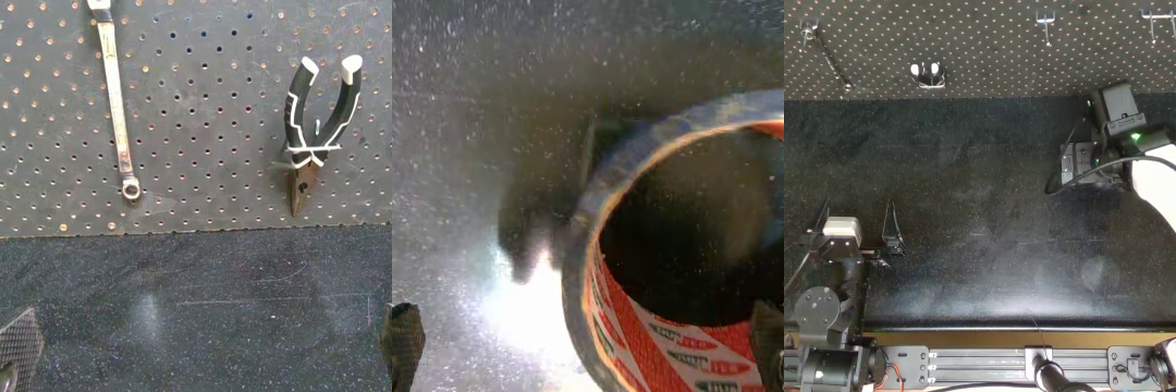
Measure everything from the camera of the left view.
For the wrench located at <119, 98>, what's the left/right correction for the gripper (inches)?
left by 3.5

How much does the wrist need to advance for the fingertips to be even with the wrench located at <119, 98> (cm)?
24.4

